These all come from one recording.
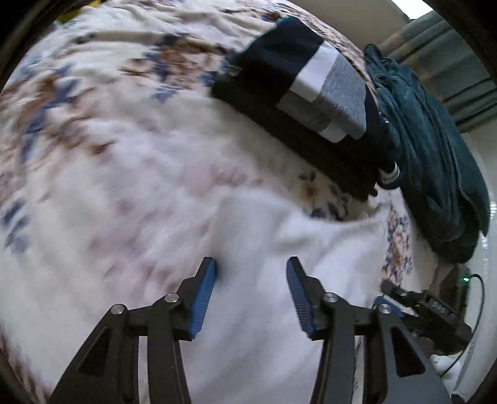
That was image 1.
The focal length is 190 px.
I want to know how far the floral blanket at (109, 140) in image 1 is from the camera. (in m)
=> Looks like 0.143m.
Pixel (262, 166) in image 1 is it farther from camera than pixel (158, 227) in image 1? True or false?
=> True
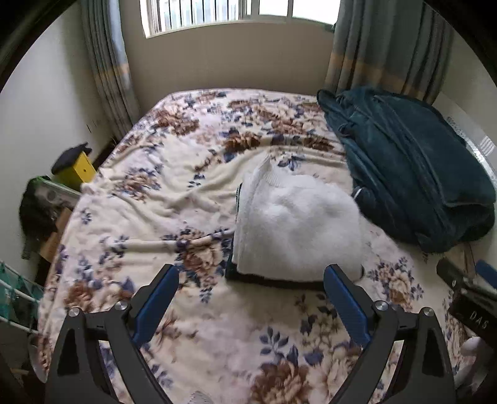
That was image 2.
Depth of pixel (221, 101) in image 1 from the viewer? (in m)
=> Approximately 0.222m.
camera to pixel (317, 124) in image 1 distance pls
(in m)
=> 0.221m or so.
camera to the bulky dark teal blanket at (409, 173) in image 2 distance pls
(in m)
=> Approximately 0.418m.
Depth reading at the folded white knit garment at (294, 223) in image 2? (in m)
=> About 0.319m.
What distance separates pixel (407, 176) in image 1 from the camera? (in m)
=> 0.361m from the camera.
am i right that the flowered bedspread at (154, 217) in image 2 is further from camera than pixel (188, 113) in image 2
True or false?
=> False
